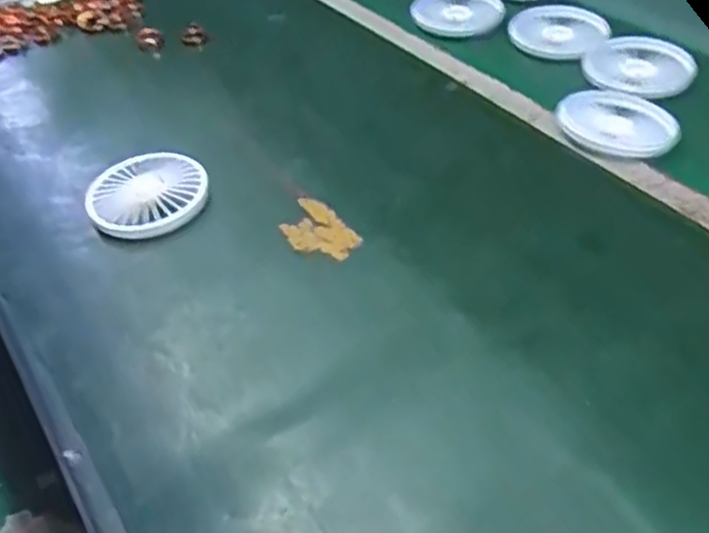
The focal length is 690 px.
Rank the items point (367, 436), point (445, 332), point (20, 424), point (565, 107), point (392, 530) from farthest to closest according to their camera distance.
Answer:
point (20, 424)
point (565, 107)
point (445, 332)
point (367, 436)
point (392, 530)

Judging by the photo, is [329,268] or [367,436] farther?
[329,268]

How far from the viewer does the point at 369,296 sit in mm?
440

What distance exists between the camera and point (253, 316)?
0.43 metres

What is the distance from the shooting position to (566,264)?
1.470 feet

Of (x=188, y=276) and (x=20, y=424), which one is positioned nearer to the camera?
(x=188, y=276)

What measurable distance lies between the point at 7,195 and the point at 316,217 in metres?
0.26

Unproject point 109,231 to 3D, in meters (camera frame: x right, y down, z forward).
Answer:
(-0.176, -0.025, 0.494)

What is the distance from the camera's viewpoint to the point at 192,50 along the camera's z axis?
72.5 centimetres

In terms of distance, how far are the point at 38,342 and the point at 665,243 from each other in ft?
1.30

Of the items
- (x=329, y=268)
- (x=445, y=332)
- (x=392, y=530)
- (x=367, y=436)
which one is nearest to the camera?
(x=392, y=530)

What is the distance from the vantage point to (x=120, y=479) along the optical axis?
0.36 meters

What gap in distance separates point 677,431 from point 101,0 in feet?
2.55

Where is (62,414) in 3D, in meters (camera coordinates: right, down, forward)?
(-0.164, 0.083, 0.388)

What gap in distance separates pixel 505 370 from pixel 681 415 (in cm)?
9.2

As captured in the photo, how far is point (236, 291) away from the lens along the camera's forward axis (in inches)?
17.74

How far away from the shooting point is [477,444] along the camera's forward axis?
1.183 ft

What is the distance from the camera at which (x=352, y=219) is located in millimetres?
501

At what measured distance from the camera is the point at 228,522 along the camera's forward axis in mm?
337

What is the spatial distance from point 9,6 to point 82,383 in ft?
1.80

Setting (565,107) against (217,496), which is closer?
(217,496)

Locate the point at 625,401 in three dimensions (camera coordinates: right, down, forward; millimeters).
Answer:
(143, 71, 365)

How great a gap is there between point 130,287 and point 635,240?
1.091ft
